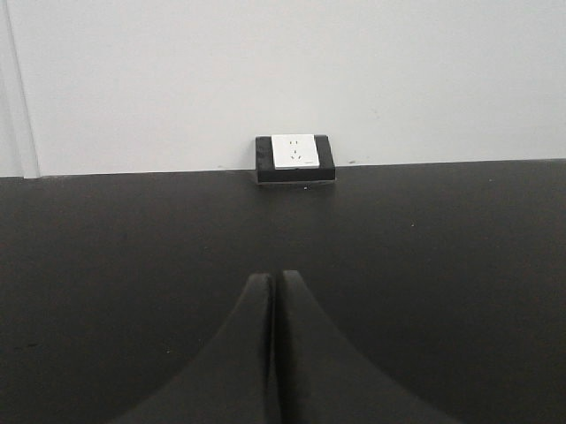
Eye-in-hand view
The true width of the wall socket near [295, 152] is 84 millimetres.
